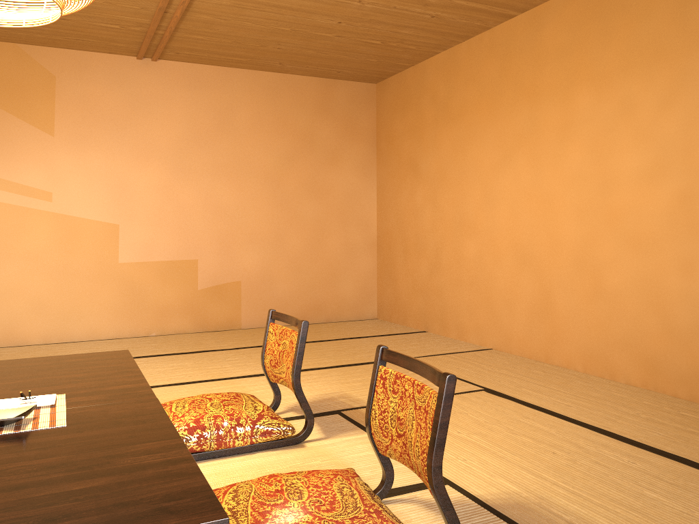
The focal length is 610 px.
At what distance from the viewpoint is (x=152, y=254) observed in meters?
5.52

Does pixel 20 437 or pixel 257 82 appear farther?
pixel 257 82

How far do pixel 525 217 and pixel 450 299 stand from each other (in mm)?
1155

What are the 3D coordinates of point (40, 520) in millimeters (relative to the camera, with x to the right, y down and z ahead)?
(-615, 492, 1205)

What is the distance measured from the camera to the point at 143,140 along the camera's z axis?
5.42 meters

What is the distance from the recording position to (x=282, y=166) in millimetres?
6004

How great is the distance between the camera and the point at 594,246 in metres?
3.85

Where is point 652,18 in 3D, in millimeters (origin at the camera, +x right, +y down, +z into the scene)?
(1713, -1446, 3426)

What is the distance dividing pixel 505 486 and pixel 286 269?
414cm

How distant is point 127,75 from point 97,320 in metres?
2.18

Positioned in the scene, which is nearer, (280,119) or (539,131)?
(539,131)

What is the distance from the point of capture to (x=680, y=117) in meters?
3.29

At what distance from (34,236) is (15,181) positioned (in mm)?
469

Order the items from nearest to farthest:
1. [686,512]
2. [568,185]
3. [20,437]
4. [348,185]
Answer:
[20,437]
[686,512]
[568,185]
[348,185]

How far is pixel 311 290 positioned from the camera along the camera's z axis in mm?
6209

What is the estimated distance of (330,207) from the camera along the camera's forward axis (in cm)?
624

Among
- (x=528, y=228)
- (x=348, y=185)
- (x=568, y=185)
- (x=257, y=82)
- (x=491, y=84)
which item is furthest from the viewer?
(x=348, y=185)

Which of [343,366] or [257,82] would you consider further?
[257,82]

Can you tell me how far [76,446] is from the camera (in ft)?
5.34

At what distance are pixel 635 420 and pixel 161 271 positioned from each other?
413 centimetres

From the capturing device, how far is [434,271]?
18.1 ft

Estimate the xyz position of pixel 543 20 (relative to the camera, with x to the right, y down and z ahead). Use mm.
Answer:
(1338, -1752, 4185)

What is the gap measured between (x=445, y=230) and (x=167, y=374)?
8.74 ft
